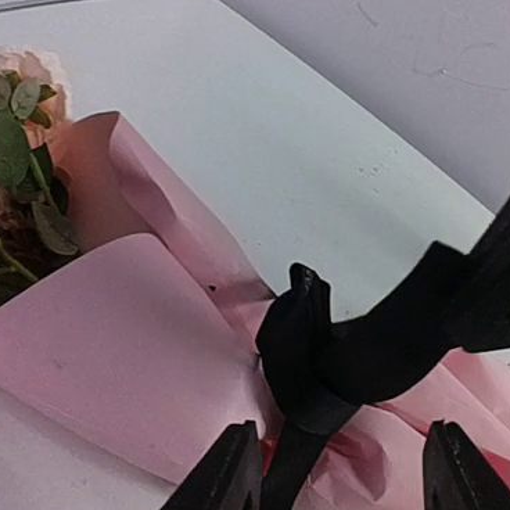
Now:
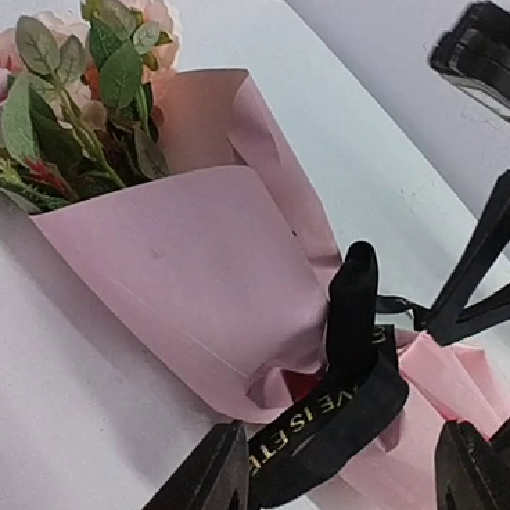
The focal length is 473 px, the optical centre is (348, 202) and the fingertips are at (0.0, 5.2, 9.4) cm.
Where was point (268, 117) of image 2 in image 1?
[150, 162]
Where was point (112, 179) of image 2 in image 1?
[19, 272]
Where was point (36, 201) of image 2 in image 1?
out of view
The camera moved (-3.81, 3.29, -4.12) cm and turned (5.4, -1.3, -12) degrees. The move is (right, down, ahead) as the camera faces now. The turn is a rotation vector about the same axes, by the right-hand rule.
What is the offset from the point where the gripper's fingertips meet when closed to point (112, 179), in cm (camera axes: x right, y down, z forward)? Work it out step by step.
Match in image 1: (19, 272)
Lens distortion: too large to triangulate
Estimated depth ≈ 24.2 cm
Right of the camera ≈ -13.2 cm
Down from the camera ≈ -1.3 cm
Offset = (right, down, depth) − fingertips = (-13.2, -1.3, 24.2) − (0.0, 5.2, 9.4) = (-13.2, -6.5, 14.8) cm
Would the fingertips close on that exact spot? no
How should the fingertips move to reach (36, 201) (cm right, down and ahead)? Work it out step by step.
Match in image 1: out of view, so can't triangulate
Estimated depth ≈ 19.1 cm
Right of the camera ≈ -14.8 cm
Down from the camera ≈ 0.0 cm
Offset = (right, down, depth) − fingertips = (-14.8, 0.0, 19.1) − (0.0, 5.2, 9.4) = (-14.8, -5.2, 9.7) cm
Would the fingertips close on that exact spot? no
